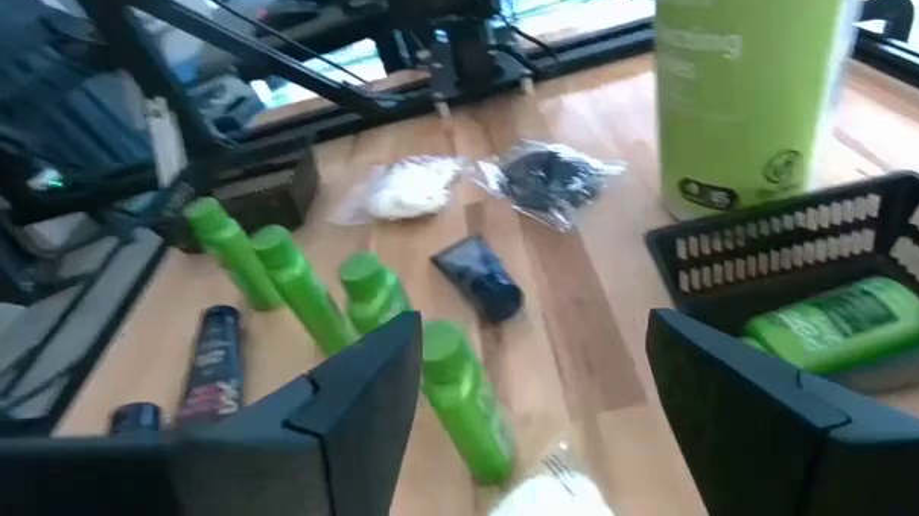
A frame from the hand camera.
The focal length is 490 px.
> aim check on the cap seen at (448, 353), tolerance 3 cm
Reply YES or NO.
NO
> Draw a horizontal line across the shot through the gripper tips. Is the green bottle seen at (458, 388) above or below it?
below
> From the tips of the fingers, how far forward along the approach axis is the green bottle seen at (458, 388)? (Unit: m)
about 0.074 m
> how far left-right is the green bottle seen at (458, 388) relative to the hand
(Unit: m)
left by 0.027 m
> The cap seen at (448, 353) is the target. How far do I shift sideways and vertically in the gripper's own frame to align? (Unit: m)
left by 0.030 m and down by 0.055 m
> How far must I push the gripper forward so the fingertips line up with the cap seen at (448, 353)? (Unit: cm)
about 7.2 cm
